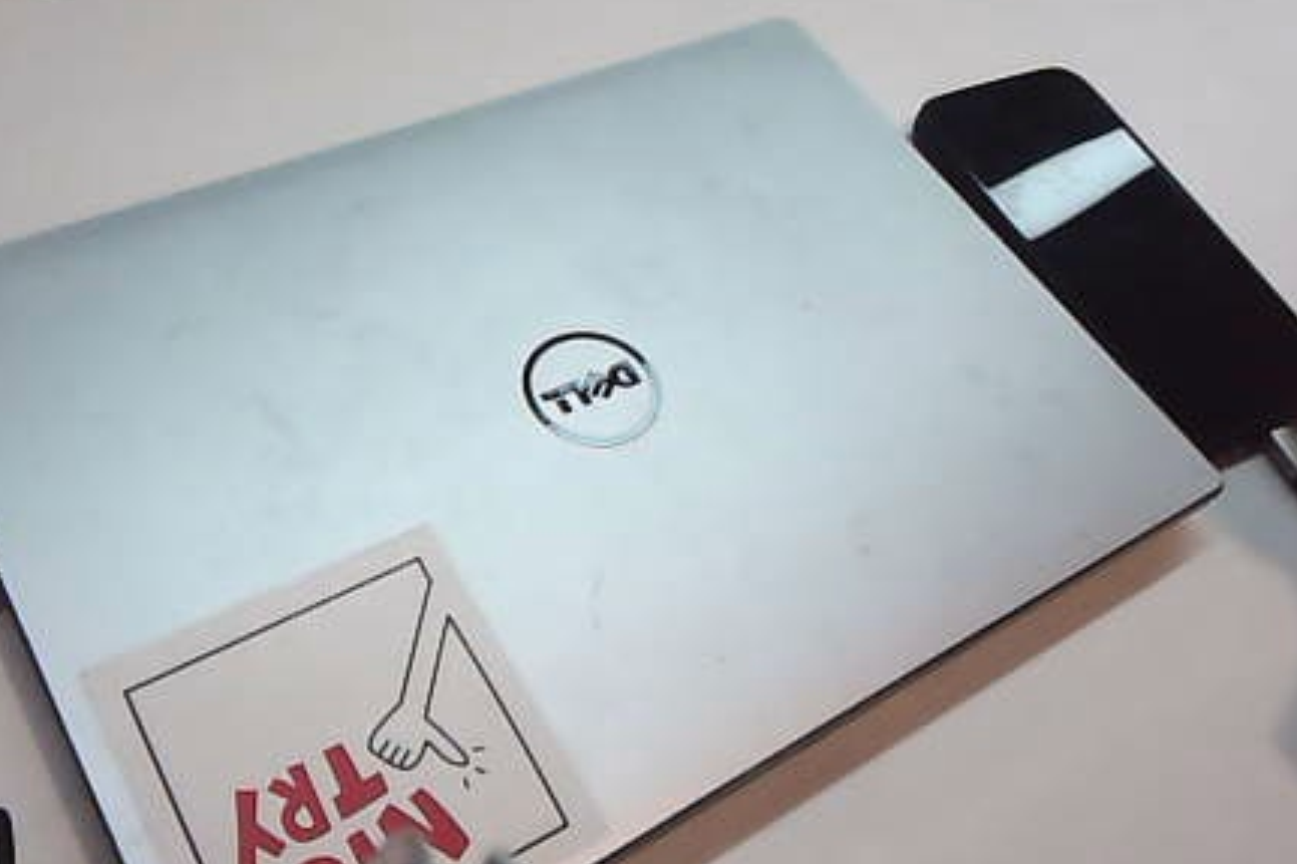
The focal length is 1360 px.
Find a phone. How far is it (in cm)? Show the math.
Pixel: (1033, 152)
Opposite edges: (976, 88), (1289, 422)
Span in pixels = √((1289 − 976)² + (422 − 88)²) = 458 px
Real span ≈ 16.3 cm
Depth = focal length × real span ÷ span in pixels = 1360 × 16.3 ÷ 458 = 48.4 cm
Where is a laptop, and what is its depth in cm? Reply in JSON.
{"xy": [473, 477], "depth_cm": 36.7}
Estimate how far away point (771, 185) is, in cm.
45.6
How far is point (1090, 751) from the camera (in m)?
0.373
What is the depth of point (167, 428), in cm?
35.8
